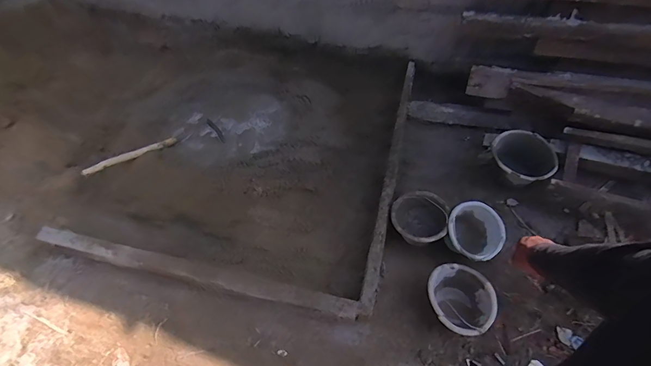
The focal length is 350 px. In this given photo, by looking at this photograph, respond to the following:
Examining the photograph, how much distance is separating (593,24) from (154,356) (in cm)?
252.5

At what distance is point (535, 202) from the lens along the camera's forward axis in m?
1.754

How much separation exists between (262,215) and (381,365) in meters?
0.760

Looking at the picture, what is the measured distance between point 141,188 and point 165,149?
0.832 ft

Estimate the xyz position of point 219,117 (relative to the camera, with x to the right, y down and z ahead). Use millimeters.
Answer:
(-622, -382, 2046)

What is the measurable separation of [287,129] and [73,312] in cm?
128.5

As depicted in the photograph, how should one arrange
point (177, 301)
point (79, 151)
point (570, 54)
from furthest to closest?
point (79, 151) → point (570, 54) → point (177, 301)

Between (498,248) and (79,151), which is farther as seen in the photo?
(79,151)

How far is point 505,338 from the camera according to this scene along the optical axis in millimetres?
1421

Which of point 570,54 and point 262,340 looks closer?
point 262,340

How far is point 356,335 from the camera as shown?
1.376 meters

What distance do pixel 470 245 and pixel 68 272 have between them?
1.818 meters

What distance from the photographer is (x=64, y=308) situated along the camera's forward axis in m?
1.522

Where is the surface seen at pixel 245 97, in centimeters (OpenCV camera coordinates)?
(-44.8, -47.9, 196.0)

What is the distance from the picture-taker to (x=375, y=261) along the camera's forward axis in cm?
145.6

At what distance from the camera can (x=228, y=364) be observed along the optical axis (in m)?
1.357

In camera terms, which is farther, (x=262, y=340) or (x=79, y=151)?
(x=79, y=151)

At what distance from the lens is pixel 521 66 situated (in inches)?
72.02

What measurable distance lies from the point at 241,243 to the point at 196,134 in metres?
0.724

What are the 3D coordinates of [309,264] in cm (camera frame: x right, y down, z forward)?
(-6.8, 36.1, 153.6)

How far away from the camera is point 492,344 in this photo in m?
1.389

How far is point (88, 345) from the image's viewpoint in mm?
1428

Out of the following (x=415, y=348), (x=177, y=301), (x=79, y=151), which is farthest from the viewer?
(x=79, y=151)
